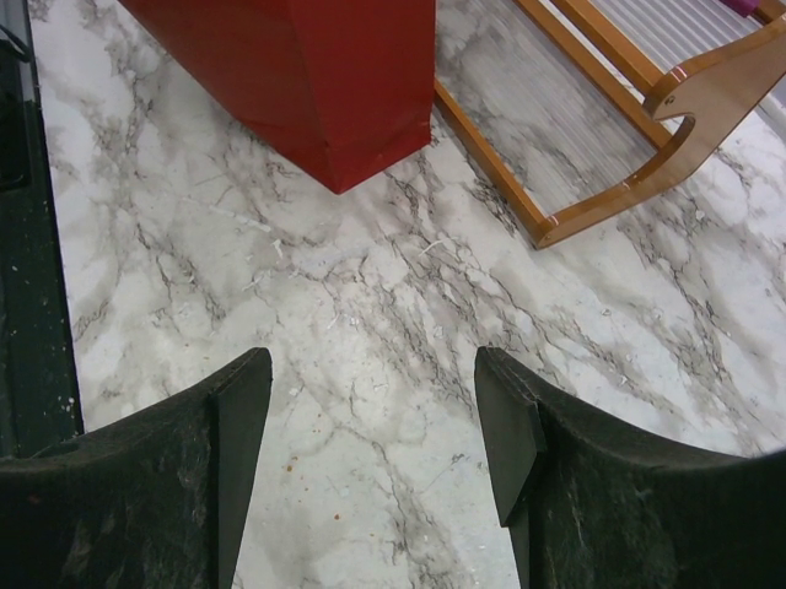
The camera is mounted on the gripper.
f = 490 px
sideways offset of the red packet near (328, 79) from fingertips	left: 0.038 meters
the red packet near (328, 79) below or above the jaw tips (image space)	above
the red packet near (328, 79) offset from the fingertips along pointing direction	0.266 meters
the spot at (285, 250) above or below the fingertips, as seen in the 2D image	above
